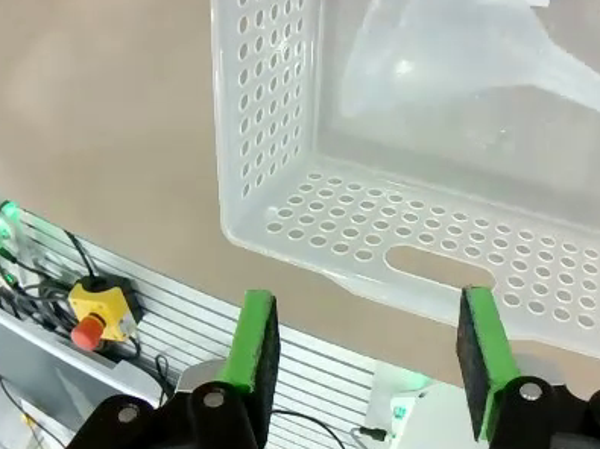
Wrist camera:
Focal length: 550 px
1. Compute the depth of pixel <138, 423> in camera coordinates. Answer in millimeters. Answer in JSON.
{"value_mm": 99}
2. how much behind pixel <541, 433> is pixel <581, 122>
Answer in millimeters. Answer in JSON.
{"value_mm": 150}
3. What's the range from the camera to pixel <189, 417> (millimeters)? Answer in JSON.
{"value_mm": 102}
